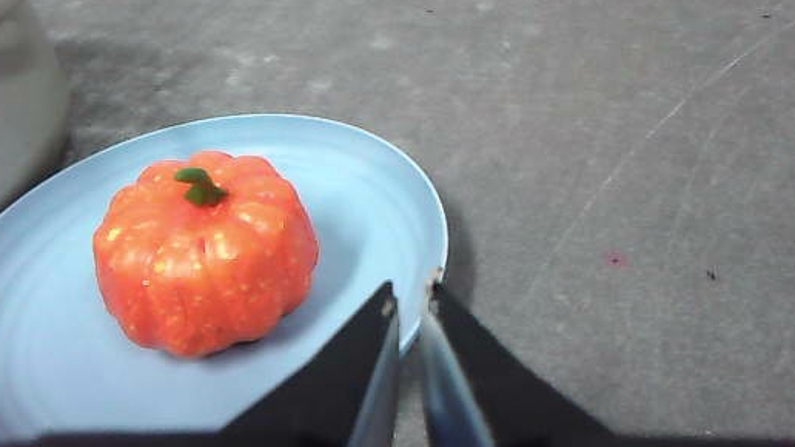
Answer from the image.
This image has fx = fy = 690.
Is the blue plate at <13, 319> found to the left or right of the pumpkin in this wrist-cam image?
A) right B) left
B
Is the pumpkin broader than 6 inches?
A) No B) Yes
A
